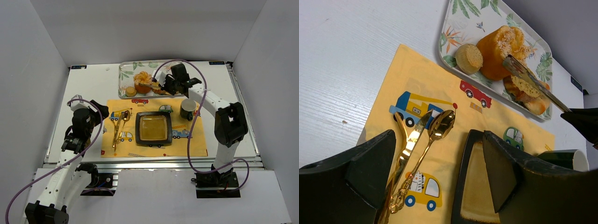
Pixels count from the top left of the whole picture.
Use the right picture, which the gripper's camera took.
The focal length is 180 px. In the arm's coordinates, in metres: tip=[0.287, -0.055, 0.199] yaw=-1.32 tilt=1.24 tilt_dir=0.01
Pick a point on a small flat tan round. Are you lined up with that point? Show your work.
Small flat tan round: pixel (468, 58)
Spot straight below the gripper: (376, 149)
Error right in the picture: about 0.158 m
Error up in the picture: about 0.198 m
Picture right, in the arm's axes = (cos(yaw), sin(yaw)) = (cos(-1.32), sin(-1.32)) = (0.248, -0.969)
Picture up, in the arm's axes = (-sin(yaw), cos(yaw)) = (0.969, 0.248)
Move = error right * picture right + error up * picture up = 0.158 * (0.248, -0.969) + 0.198 * (0.969, 0.248) = (0.231, -0.104) m
Target = tip + move = (0.287, -0.055) + (0.231, -0.104) = (0.518, -0.159) m
Length of the move = sqrt(0.231^2 + (-0.104)^2) = 0.253 m
Lined up (within 0.02 m)? 0.253 >= 0.02, so no
